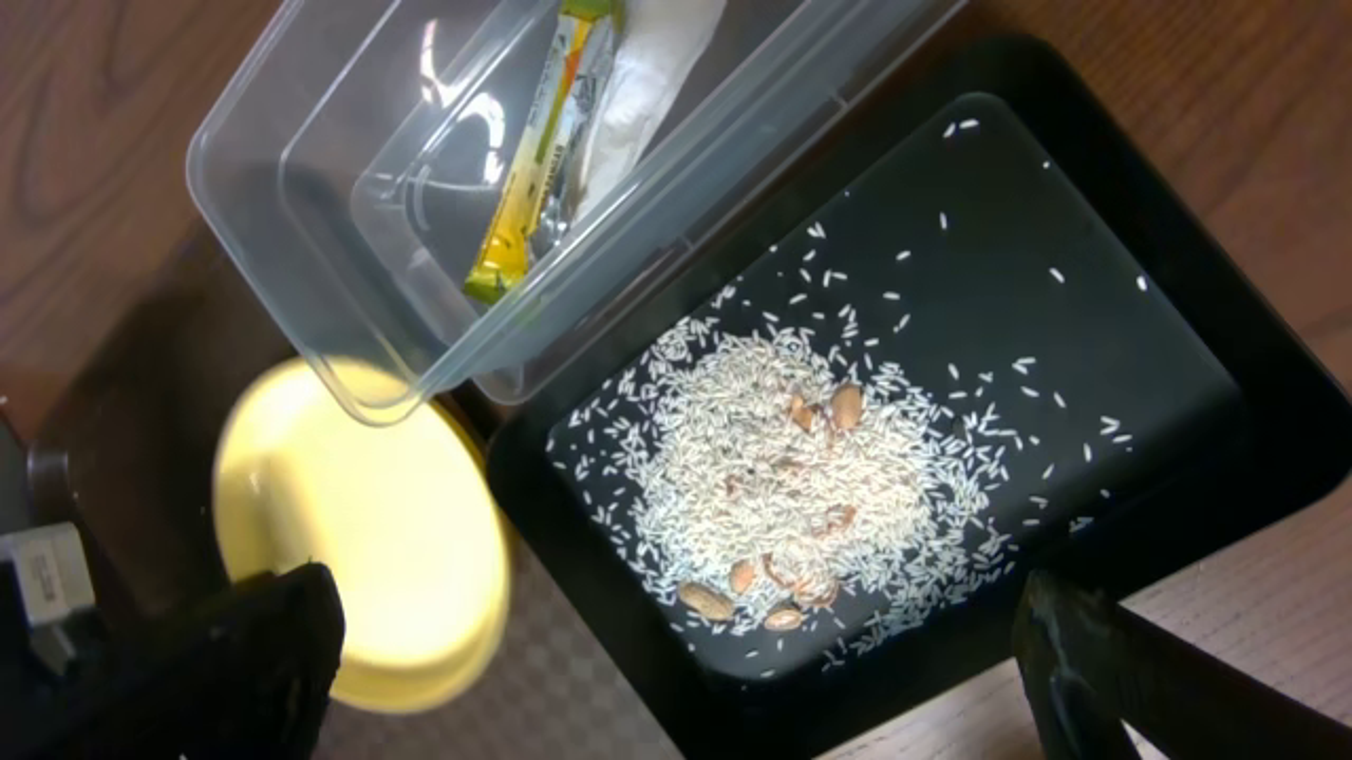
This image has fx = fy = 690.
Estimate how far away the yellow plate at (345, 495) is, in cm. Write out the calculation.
True size ≈ 19.9 cm
Edge pixels: (247, 388), (485, 666)
Size in pixels = √((485 - 247)² + (666 - 388)²) = 366 px
Depth = focal length × true size / size in pixels = 690 × 19.9 / 366 = 37.5 cm
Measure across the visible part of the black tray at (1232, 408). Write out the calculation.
True size ≈ 29.0 cm
Edge pixels: (617, 660), (1197, 226)
Size in pixels = √((1197 - 617)² + (660 - 226)²) = 724 px
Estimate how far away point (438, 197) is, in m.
0.330
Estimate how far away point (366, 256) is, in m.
0.317
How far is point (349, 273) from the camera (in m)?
0.291
